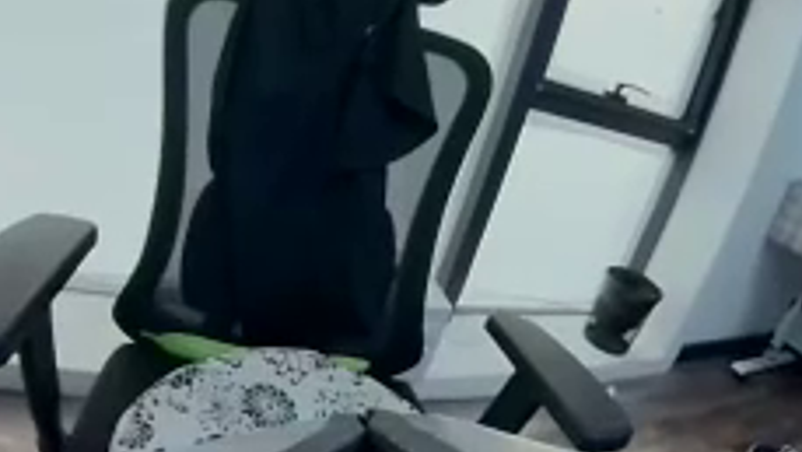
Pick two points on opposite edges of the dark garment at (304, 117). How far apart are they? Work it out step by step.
True size: about 30.8 cm
Opposite edges: (215, 100), (421, 139)
Apparent size = sqrt((421 - 215)^2 + (139 - 100)^2) = 210 px
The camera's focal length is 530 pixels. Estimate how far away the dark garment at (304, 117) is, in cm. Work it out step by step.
Distance = focal length * true size / apparent size = 530 * 30.8 / 210 = 77.7 cm
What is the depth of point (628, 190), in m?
1.811
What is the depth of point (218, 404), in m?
0.642
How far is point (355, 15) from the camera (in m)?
0.781
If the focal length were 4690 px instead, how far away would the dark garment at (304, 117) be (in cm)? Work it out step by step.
Distance = focal length * true size / apparent size = 4690 * 30.8 / 210 = 687.9 cm
